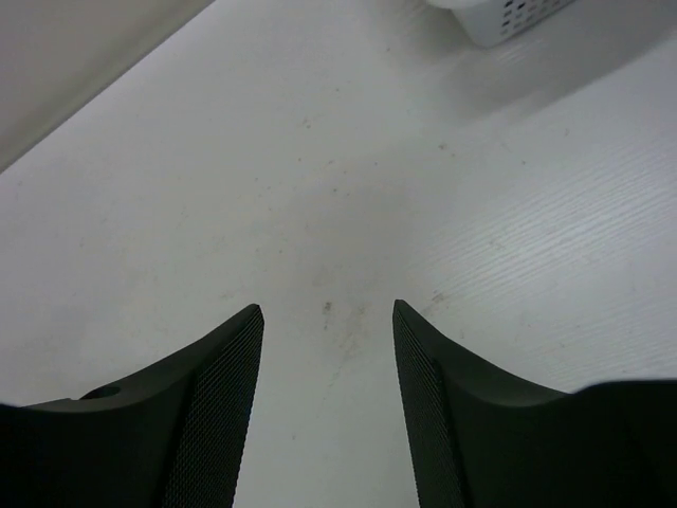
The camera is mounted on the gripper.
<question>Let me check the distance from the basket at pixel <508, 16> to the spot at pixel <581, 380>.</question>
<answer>Roughly 26.8 cm.</answer>
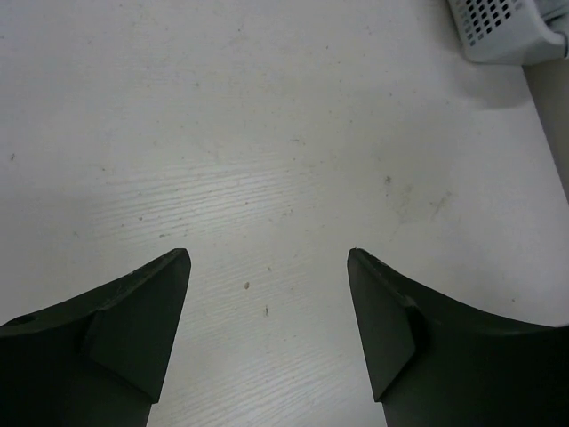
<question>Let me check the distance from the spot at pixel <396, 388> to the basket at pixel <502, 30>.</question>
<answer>Roughly 51.1 cm.</answer>
